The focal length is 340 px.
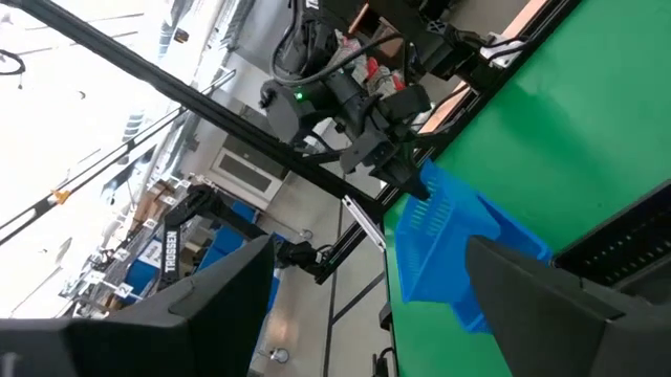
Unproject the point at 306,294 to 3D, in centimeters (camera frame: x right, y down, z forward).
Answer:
(-31.9, 107.9, 357.6)

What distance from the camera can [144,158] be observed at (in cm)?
400.4

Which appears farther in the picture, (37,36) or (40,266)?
(40,266)

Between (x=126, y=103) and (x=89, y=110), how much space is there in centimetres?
48.9

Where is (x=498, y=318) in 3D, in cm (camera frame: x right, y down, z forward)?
(4.2, 3.3, 8.9)

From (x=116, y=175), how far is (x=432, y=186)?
13.730 ft

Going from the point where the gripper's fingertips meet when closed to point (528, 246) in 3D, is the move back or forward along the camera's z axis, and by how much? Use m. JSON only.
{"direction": "forward", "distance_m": 0.216}

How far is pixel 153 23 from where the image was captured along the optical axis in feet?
12.069

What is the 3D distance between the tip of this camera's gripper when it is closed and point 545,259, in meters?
0.253

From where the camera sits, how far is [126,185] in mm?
3806

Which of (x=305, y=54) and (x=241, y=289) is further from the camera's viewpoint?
(x=305, y=54)

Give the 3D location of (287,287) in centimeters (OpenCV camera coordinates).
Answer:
(-57.2, 111.1, 396.2)

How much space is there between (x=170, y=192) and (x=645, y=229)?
4.177 meters

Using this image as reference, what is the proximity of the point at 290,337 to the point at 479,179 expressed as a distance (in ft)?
10.425

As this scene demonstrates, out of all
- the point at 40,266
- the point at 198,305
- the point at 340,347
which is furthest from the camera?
the point at 40,266

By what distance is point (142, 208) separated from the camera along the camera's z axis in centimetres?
363.0

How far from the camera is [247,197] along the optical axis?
4.542m

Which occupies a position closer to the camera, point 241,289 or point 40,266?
point 241,289

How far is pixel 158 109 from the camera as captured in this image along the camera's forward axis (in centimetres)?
426.2

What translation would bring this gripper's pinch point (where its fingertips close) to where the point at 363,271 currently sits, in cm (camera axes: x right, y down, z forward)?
(19.7, 61.8, 261.0)

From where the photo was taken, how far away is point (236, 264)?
0.269ft

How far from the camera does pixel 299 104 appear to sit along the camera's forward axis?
1.259 ft

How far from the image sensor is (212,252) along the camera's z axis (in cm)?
354.6

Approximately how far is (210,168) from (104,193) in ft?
3.996

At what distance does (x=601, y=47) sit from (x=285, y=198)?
4478 millimetres

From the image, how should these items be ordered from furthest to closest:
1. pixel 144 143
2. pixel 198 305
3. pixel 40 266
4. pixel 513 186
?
1. pixel 144 143
2. pixel 40 266
3. pixel 513 186
4. pixel 198 305

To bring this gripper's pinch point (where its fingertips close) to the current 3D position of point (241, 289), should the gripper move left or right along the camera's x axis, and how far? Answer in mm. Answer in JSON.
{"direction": "left", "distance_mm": 33}
